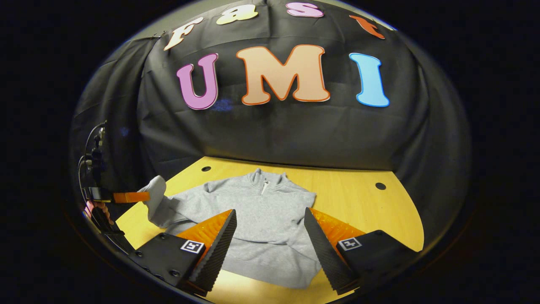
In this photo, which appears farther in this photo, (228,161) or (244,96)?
(228,161)

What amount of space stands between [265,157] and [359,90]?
55.3cm

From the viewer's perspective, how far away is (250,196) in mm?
429

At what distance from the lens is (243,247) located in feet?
0.850

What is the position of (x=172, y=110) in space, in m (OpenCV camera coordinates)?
(-0.585, -0.302, 0.609)

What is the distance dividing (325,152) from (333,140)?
0.068 metres

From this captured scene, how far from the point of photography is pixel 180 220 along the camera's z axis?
0.305 m

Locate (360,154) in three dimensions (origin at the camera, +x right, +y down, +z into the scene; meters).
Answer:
(0.399, -0.005, 0.508)

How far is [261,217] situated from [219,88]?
2.007 feet

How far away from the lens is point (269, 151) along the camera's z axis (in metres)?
0.625

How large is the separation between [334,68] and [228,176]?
2.272ft

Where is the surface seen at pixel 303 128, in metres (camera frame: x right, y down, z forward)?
(0.138, -0.124, 0.537)

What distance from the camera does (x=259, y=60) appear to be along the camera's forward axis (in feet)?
1.392

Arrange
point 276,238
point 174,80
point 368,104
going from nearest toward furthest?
point 276,238, point 368,104, point 174,80

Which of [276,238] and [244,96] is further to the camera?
[244,96]

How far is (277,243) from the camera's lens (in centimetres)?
26.1

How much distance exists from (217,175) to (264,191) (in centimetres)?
25.5

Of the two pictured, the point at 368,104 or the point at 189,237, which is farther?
the point at 368,104

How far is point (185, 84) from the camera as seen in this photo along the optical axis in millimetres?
518

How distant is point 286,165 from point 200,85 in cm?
62.2

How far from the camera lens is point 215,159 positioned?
727 millimetres

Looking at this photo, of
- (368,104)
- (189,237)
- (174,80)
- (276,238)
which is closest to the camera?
(189,237)

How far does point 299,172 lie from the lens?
1.905 ft
